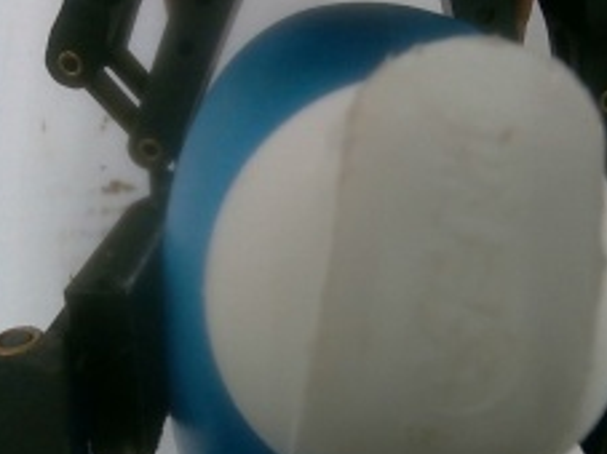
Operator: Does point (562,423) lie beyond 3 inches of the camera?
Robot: no
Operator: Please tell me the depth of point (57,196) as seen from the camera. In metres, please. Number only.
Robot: 0.280
